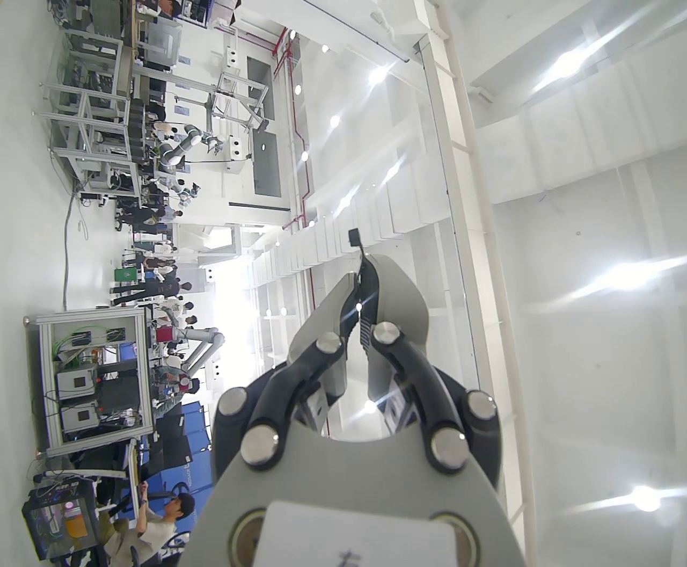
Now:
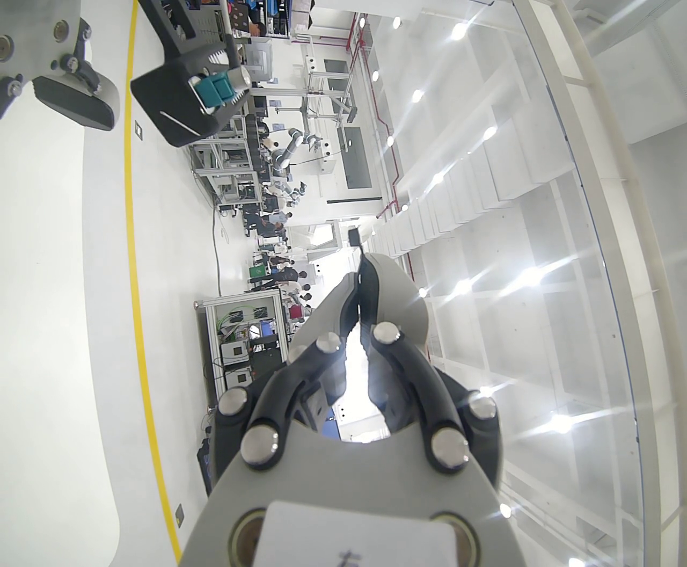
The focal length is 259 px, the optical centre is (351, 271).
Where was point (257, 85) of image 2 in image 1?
[157, 67]
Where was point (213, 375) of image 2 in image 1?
[45, 411]
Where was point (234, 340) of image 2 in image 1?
[76, 368]
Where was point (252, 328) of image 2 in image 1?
[109, 349]
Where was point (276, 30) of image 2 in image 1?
[193, 15]
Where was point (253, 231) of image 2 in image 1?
[127, 225]
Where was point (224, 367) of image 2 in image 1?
[60, 402]
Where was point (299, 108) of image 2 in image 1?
[204, 103]
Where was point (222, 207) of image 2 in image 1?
[85, 195]
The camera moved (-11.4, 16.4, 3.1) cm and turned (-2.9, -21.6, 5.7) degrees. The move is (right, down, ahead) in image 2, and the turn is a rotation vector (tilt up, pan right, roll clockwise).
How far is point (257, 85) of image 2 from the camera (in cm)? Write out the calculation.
In image 1: (157, 67)
Lens distortion: too large to triangulate
Depth by eye ≈ 405.4 cm
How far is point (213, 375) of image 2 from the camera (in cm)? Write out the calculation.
In image 1: (45, 411)
Lens distortion: too large to triangulate
Depth by eye ≈ 272.5 cm
